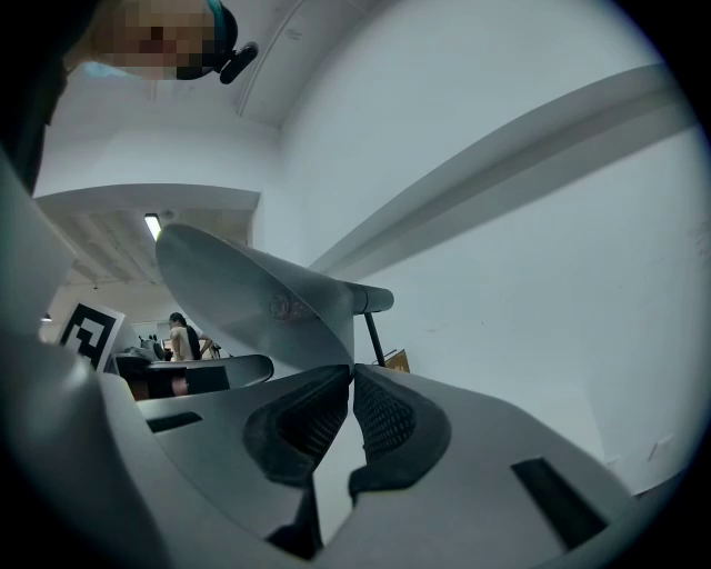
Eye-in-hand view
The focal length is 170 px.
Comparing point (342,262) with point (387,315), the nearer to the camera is point (387,315).
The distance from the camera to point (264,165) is 108.4 centimetres.
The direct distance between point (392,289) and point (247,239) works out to 296.5 centimetres.
